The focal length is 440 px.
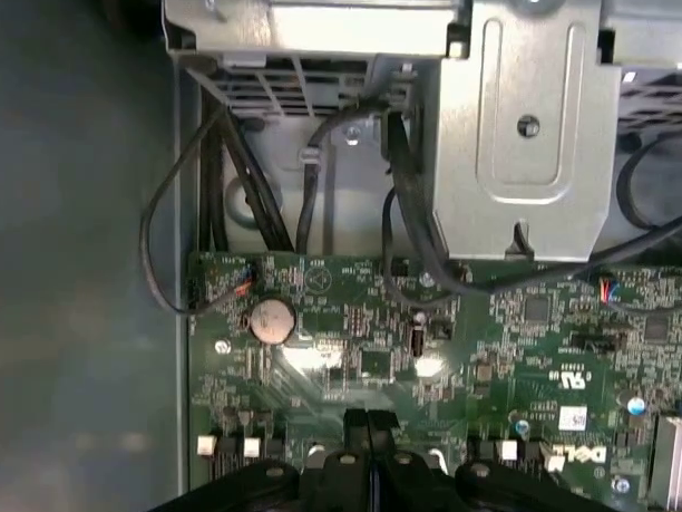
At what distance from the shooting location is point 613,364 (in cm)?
21.0

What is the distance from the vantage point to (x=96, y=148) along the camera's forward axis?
130 mm

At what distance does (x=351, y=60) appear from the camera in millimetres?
125

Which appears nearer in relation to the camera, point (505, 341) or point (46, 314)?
point (46, 314)

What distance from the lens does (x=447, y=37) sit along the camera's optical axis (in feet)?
0.391

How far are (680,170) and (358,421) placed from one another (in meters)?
0.201

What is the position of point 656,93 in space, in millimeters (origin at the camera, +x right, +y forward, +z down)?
(104, 144, -54)

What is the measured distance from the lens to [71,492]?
124 mm

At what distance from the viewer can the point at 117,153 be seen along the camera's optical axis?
0.143 meters

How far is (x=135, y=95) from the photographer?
154mm

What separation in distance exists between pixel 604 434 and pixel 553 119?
0.568ft

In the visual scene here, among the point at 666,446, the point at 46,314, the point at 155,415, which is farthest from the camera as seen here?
the point at 666,446

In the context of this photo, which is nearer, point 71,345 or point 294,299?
point 71,345

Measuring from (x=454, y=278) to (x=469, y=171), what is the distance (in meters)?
0.045

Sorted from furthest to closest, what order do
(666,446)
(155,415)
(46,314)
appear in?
1. (666,446)
2. (155,415)
3. (46,314)

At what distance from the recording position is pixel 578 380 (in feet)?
0.693

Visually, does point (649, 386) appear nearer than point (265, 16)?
No

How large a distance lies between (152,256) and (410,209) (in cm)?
10.4

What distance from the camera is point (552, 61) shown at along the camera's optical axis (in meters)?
0.116

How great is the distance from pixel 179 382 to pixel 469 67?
0.178m

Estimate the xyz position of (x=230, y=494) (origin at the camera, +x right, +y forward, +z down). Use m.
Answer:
(-0.024, 0.094, 0.051)

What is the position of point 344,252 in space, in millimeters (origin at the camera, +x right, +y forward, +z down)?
(2, 219, -2)
